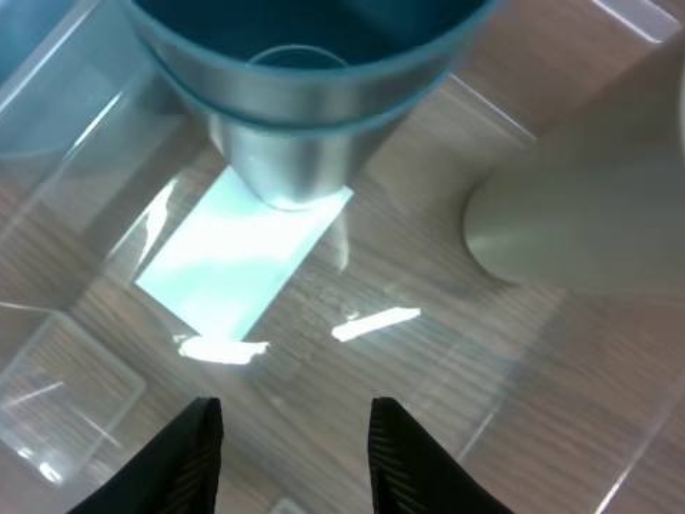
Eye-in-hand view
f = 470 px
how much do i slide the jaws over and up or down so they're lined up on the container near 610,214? Right: 98 mm; up: 24 mm.
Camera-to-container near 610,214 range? 140 mm.
